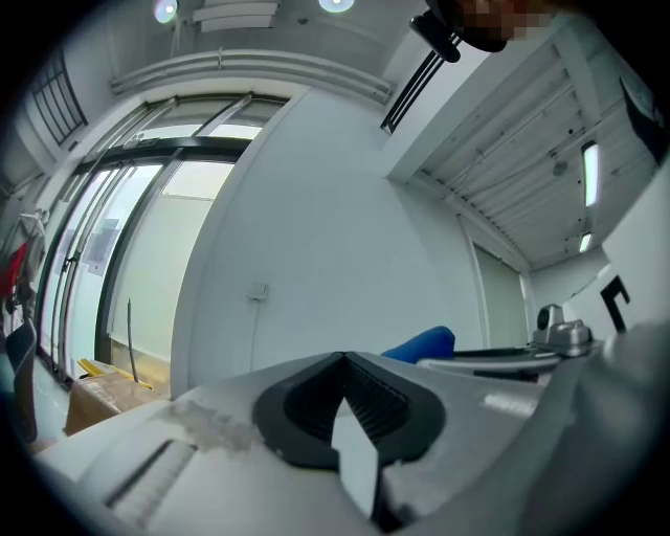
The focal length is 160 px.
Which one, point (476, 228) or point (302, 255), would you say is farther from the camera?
point (476, 228)

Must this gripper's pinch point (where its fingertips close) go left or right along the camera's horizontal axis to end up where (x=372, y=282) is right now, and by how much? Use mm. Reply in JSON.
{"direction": "right", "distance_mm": 174}

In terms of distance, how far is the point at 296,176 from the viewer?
0.92m

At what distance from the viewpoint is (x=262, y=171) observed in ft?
2.78

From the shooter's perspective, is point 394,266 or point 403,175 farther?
point 403,175

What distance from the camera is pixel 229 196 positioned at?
2.361ft

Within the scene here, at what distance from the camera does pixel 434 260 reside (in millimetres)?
1130

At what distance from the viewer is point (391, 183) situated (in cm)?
122.5

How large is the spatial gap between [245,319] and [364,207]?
962mm

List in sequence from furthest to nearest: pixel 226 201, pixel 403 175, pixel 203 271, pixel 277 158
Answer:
pixel 403 175, pixel 277 158, pixel 226 201, pixel 203 271

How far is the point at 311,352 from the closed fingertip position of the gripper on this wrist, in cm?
65.5

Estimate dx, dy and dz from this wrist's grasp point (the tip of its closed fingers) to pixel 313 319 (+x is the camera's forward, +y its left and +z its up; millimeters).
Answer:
(606, 130, -171)

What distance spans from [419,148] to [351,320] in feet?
4.30

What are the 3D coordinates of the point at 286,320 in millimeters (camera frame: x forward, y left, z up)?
(675, 240, -221)

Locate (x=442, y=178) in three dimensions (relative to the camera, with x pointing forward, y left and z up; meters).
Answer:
(1.363, -1.088, 0.996)

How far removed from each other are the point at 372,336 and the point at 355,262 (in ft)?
1.35

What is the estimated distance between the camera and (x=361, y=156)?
3.989 feet

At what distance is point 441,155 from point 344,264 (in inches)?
56.72

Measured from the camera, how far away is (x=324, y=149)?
1090 millimetres

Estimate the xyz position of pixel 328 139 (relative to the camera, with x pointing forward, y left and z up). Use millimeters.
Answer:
(1154, 102, 1169)

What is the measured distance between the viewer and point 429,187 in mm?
1300

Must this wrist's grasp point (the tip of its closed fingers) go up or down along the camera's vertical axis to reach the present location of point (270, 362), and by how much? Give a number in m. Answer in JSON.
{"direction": "down", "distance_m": 0.340}

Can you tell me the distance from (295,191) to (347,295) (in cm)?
69.2

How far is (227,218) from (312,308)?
0.64 m

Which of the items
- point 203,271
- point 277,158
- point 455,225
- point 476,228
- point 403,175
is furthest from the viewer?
point 476,228

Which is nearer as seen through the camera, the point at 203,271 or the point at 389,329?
the point at 203,271

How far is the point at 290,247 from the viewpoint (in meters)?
0.78
